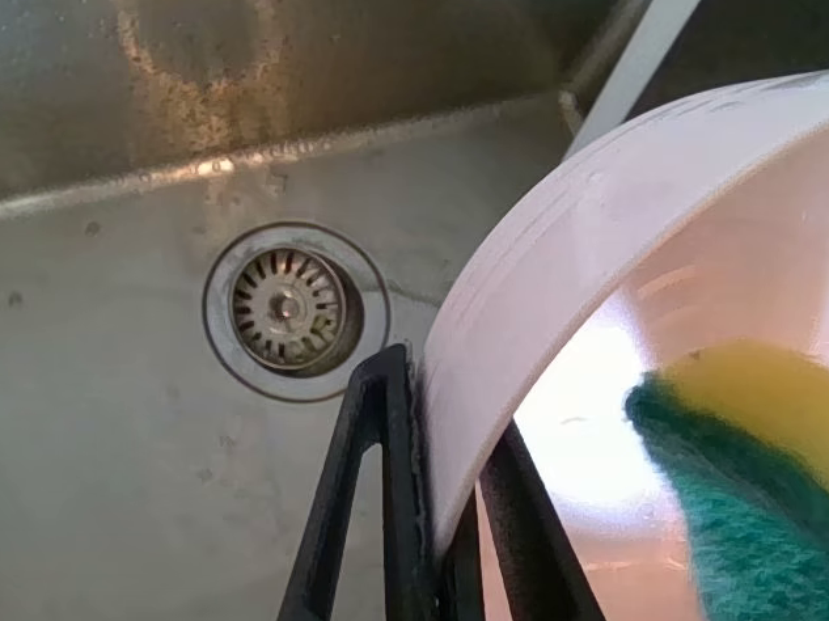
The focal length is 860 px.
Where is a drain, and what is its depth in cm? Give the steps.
Location: (295, 288)
Opposite edges: (234, 374), (351, 245)
Apparent span = sqrt((351 - 234)^2 + (374 - 245)^2) = 174 px
Real span ≈ 11.5 cm
Distance = focal length * real span / apparent span = 860 * 11.5 / 174 = 56.8 cm
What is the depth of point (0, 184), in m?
0.493
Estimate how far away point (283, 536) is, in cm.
50.6
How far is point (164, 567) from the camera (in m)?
0.491
